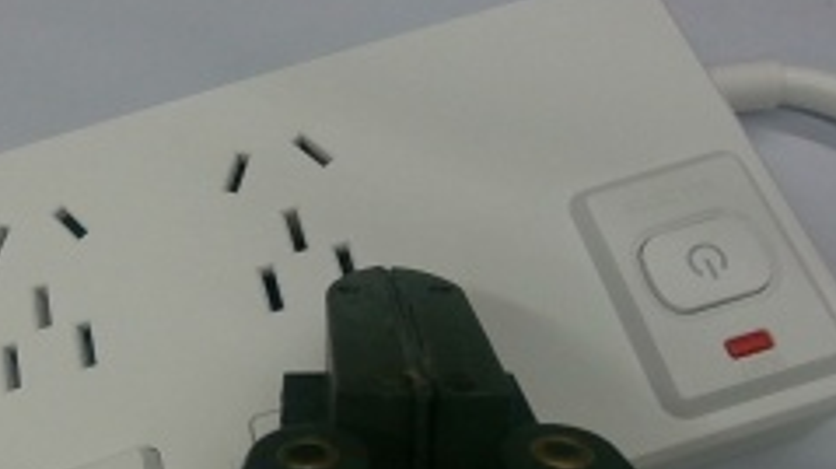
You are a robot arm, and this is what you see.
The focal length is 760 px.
how long is the power button
Answer:
0.7 inches
From this photo, how wide is the power button?
Answer:
0.5 inches
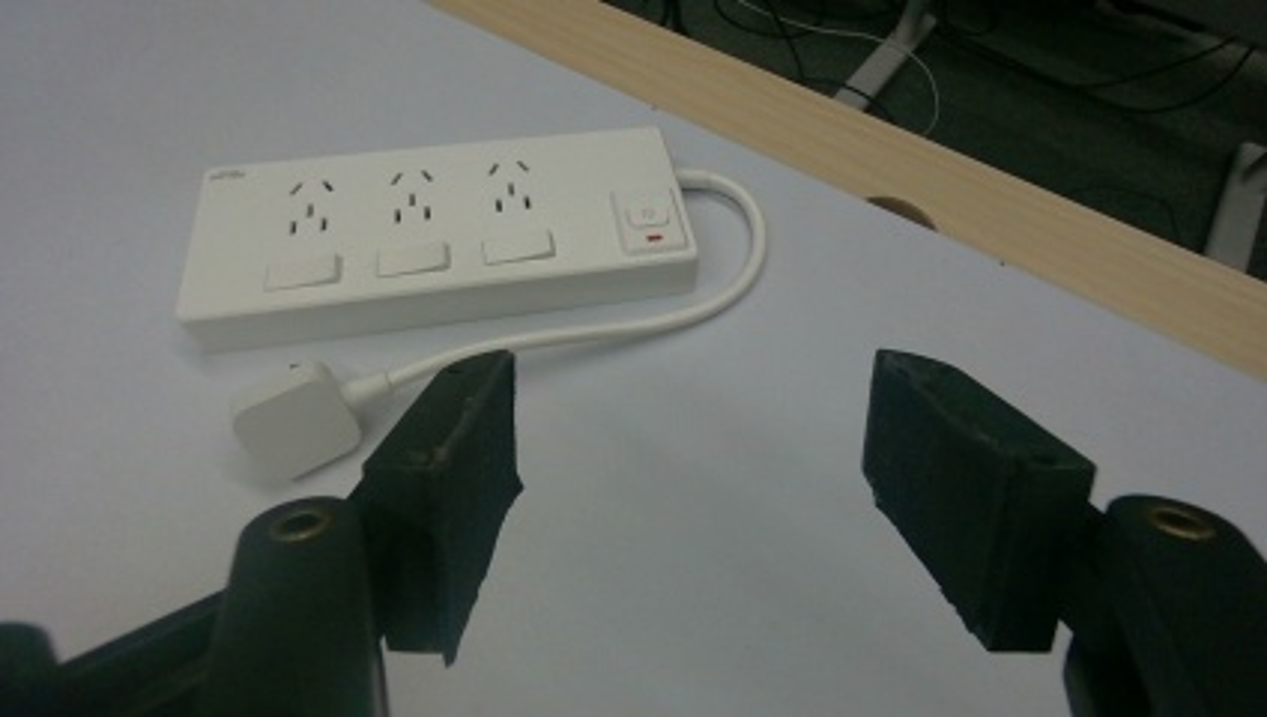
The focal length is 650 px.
how long is the white power strip
(1) 8.3 inches
(2) 25.0 inches
(3) 14.4 inches
Answer:
1
